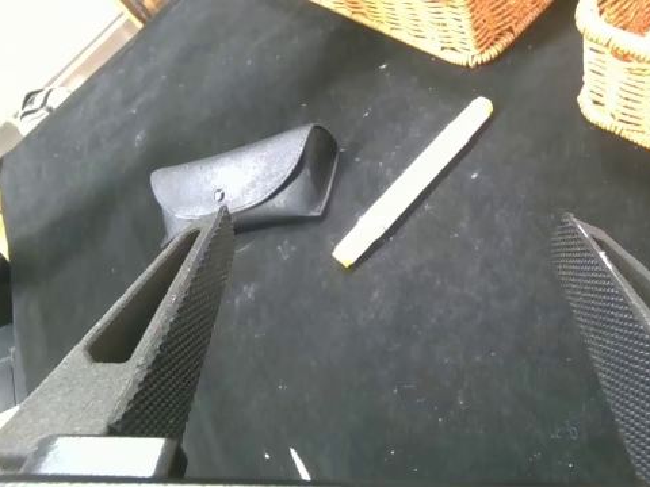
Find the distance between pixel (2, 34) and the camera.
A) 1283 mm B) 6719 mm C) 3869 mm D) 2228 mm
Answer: D
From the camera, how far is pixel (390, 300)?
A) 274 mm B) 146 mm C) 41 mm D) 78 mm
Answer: A
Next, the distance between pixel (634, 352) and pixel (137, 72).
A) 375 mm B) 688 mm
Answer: B
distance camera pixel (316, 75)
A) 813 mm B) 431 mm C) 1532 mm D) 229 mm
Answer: B
